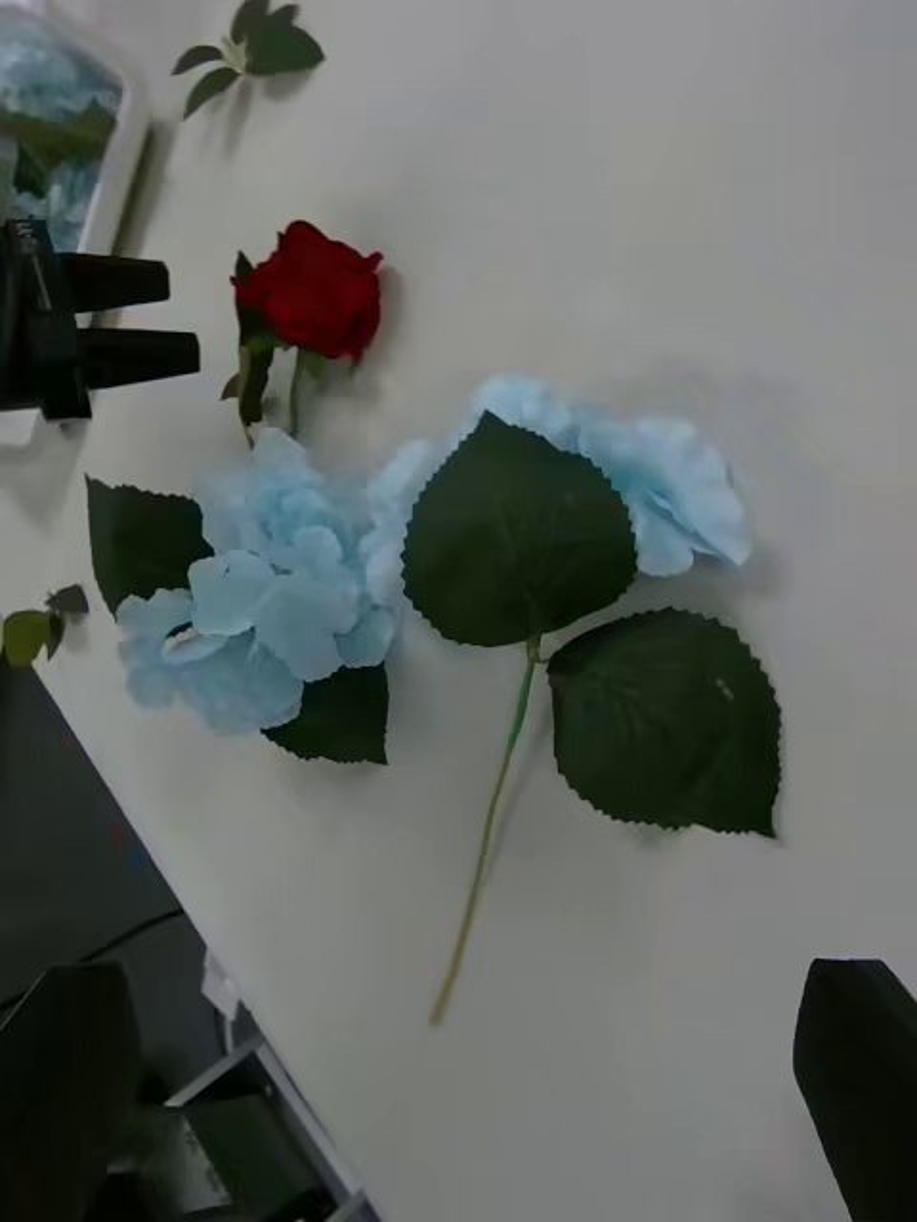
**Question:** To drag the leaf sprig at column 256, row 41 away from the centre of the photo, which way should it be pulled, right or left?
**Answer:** left

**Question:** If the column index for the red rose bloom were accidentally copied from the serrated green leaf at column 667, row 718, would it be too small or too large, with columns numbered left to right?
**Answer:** too large

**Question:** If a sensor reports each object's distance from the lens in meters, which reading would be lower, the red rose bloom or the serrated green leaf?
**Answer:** the serrated green leaf

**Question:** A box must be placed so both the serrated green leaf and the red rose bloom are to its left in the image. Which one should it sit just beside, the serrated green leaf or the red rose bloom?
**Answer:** the serrated green leaf

